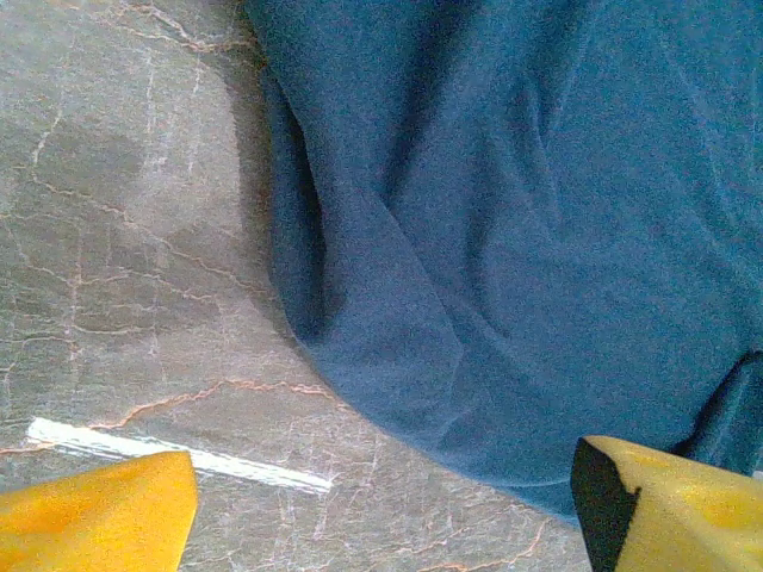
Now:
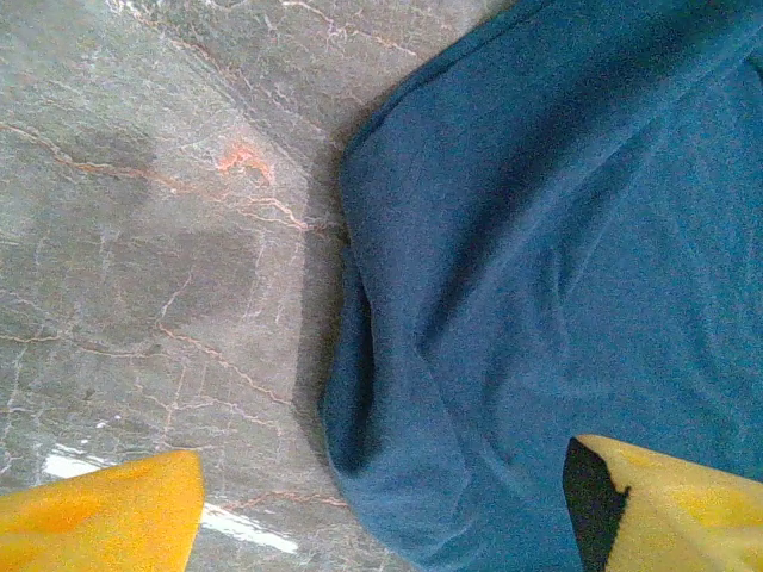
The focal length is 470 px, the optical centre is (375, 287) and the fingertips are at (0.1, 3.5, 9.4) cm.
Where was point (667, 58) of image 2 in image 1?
out of view
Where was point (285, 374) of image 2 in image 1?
[214, 237]
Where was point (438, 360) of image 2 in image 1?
[403, 215]
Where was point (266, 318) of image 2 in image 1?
[175, 166]
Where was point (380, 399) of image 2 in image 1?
[337, 253]
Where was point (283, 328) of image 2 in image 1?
[200, 179]
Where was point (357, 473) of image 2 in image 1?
[324, 343]
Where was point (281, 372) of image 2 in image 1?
[209, 234]
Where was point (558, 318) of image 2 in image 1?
[541, 165]
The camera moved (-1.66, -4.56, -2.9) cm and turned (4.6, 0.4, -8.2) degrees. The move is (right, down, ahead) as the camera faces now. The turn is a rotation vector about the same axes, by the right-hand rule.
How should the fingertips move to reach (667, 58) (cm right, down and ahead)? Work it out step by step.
Match in image 1: out of view, so can't triangulate
Depth by eye: about 21.5 cm
Right of the camera: about 13.5 cm
Down from the camera: about -10.6 cm
Offset = (right, down, depth) - fingertips = (13.5, -10.6, 21.5) - (0.1, 3.5, 9.4) = (13.4, -14.1, 12.1) cm
Would the fingertips close on that exact spot? no
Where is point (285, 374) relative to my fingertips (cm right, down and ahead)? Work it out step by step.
Match in image 1: (214, 237)
Lens distortion: small
Corrected for the turn = (214, 237) rotated by (-4.6, -0.4, 8.2) degrees = (218, 252)
Disparity in y = 252 - 374 = -122 px
Pixels from centre = 252 - 287 = -35 px
Depth = (focal length * move down - pixels from centre * move ahead) / disparity = (470 * (-4.56) - (-35) * (-2.9)) / (-122) = (-2143.2 - 101.5) / (-122) = -2244.7 / (-122) = 18.4 cm
Right of the camera = (x - centre x) * depth / focal length = (285 - 375) * 18.4 / 470 = -3.5 cm
Down from the camera = (y - centre y) * depth / focal length = (374 - 287) * 18.4 / 470 = 3.4 cm
Offset = (right, down, depth) - fingertips = (-3.5, 3.4, 18.4) - (0.1, 3.5, 9.4) = (-3.6, -0.1, 9.0) cm
Would the fingertips close on that exact spot? no
